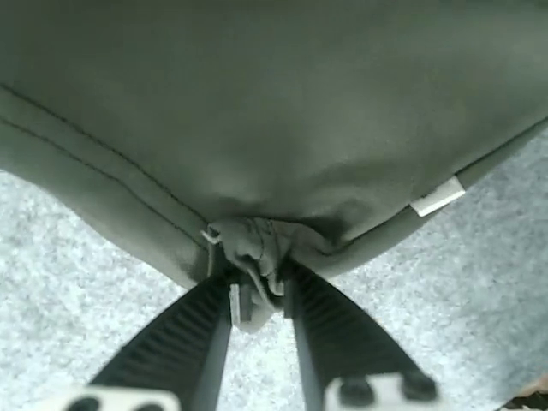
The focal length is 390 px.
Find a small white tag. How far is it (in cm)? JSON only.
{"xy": [437, 195], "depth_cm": 13.3}
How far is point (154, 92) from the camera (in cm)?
10.7
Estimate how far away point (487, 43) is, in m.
0.112
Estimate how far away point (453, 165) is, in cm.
12.9
